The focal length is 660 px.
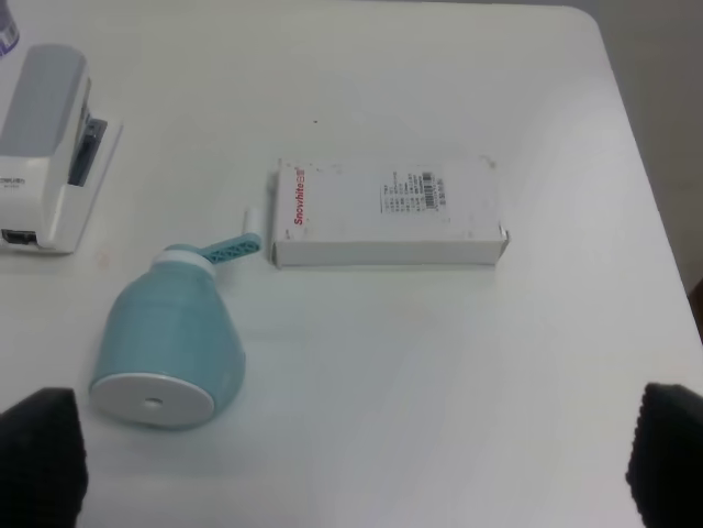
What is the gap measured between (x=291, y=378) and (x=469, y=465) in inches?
4.52

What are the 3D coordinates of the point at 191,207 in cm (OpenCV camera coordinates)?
(-11.4, -4.4, 48.1)

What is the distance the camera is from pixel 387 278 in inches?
17.55

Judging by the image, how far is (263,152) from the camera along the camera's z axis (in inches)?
20.29

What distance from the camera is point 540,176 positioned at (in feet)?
1.652

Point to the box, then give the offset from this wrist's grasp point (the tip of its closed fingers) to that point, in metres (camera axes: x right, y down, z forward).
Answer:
[390, 210], offset (0.023, -0.069, 0.326)

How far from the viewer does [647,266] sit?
1.492 ft

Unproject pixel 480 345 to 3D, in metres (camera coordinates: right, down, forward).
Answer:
(0.083, 0.049, 0.416)

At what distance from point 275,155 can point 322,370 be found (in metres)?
0.189

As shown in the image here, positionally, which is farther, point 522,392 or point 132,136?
point 132,136

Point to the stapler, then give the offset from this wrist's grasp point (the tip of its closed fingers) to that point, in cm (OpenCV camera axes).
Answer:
(44, 132), offset (-19.5, -11.5, 29.8)

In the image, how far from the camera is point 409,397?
39.5 cm

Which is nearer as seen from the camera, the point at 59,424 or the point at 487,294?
the point at 59,424

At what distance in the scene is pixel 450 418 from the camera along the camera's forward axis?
0.388 meters

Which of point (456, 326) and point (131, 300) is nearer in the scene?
point (131, 300)

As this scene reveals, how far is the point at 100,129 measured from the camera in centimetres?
49.8

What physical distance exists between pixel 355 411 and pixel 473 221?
149mm

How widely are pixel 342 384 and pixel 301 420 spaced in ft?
0.108

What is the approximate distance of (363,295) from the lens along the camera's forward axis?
17.25 inches

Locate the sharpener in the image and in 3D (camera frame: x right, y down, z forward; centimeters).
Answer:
[170, 347], at (-8.5, 3.8, 31.7)
